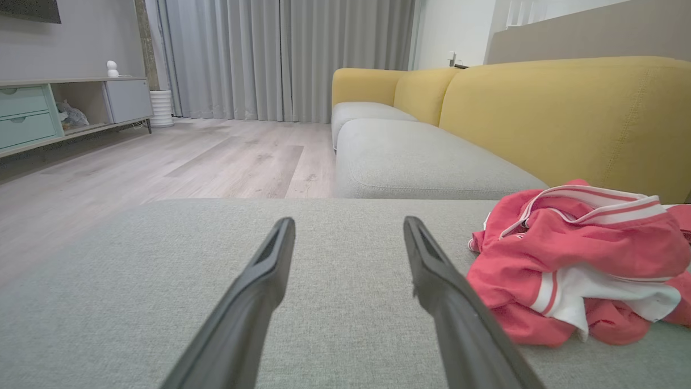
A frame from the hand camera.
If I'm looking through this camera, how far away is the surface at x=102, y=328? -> 0.21 meters.
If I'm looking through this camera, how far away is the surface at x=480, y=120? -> 1.22 meters.
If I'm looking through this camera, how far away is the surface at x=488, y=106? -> 1.17 meters.
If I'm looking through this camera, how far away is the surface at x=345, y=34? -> 3.34 meters.
